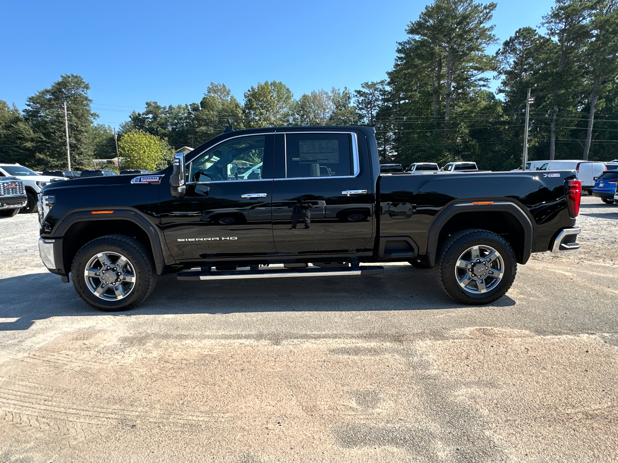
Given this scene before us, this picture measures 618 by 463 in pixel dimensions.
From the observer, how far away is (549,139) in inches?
1873

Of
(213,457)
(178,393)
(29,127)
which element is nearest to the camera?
(213,457)

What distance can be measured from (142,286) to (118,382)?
155 cm

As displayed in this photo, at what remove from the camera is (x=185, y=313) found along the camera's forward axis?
4434 mm

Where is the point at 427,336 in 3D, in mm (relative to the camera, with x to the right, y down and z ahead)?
(1122, 997, 3721)

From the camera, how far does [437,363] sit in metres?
3.22

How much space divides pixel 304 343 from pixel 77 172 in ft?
135

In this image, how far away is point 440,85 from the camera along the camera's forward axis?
1875 inches

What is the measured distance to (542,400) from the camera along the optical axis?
8.80 ft

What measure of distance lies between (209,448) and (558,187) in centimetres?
436

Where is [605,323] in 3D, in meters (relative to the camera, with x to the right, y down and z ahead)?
(3.00, 0.93, 3.97)

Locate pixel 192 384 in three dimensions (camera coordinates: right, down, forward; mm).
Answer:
(-872, 1151, 2951)

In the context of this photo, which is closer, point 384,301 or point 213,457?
point 213,457

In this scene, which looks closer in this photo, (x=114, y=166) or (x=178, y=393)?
(x=178, y=393)

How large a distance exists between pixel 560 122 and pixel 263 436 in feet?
172

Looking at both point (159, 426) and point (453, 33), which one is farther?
point (453, 33)

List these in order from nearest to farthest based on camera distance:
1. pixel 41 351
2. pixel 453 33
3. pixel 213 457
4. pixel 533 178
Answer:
1. pixel 213 457
2. pixel 41 351
3. pixel 533 178
4. pixel 453 33

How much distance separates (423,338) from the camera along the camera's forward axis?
3.68 metres

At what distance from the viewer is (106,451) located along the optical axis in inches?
89.3

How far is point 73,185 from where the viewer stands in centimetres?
433

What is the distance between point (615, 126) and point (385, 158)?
2729 centimetres

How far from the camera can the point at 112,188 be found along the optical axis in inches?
169

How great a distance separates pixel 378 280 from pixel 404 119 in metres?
51.2
